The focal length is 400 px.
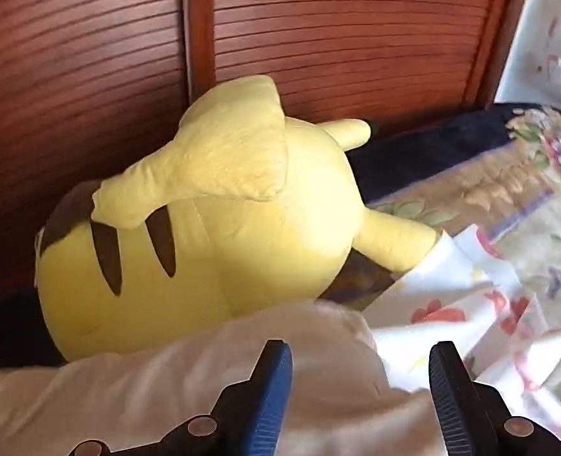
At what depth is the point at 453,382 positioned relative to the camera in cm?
8.8

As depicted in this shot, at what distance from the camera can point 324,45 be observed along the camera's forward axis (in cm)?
58.8

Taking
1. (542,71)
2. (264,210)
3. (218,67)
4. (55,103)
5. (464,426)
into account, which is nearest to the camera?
(464,426)

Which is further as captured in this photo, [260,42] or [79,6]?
[260,42]

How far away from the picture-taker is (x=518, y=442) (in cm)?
6.1

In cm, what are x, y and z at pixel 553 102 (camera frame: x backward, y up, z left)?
(-141.1, 59.5, -118.3)

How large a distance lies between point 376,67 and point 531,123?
51.3 cm

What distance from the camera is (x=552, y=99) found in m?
1.407

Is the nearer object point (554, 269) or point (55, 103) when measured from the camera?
point (55, 103)

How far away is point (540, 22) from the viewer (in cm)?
131.8

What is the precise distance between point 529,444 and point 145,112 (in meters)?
0.573

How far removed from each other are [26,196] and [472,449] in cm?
61.0

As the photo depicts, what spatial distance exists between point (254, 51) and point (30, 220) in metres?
0.416

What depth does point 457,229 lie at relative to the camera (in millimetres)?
628

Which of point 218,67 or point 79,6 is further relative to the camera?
point 218,67

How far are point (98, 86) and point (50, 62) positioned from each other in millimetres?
80

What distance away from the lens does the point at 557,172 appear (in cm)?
75.6

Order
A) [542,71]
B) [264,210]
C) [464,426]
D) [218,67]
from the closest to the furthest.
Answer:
[464,426] < [264,210] < [218,67] < [542,71]

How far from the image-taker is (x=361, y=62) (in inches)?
25.30

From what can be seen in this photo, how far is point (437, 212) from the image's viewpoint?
2.135ft

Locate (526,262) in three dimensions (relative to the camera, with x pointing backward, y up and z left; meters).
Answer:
(-0.600, -0.057, -0.427)

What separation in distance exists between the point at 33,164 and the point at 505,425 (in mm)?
593

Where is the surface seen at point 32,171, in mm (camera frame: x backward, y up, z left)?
(-486, 84, 360)
